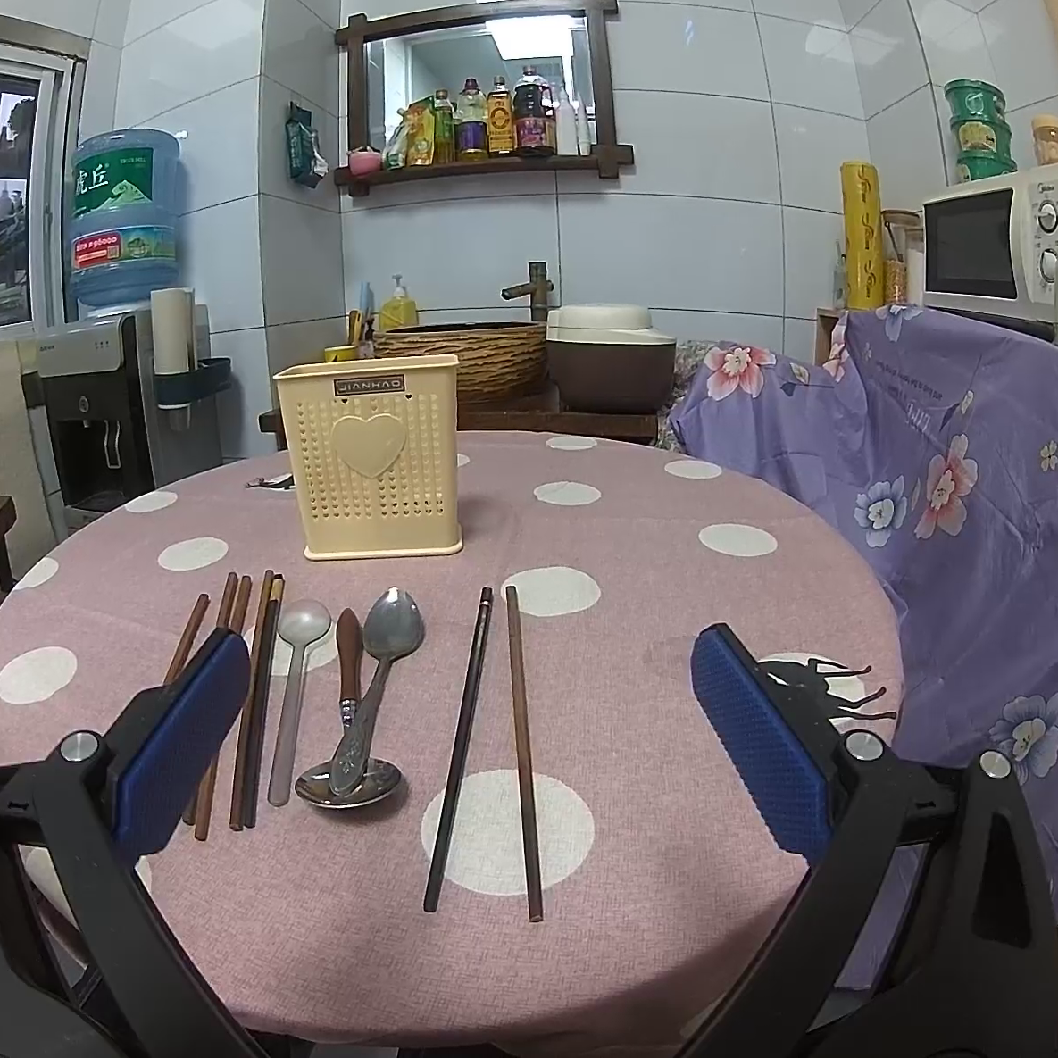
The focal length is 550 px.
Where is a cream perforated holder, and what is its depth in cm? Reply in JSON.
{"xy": [370, 431], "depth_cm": 41.5}
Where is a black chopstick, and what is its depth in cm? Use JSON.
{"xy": [485, 600], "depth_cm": 36.9}
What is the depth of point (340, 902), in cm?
15.9
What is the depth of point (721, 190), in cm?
116.4
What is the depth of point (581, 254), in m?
1.304
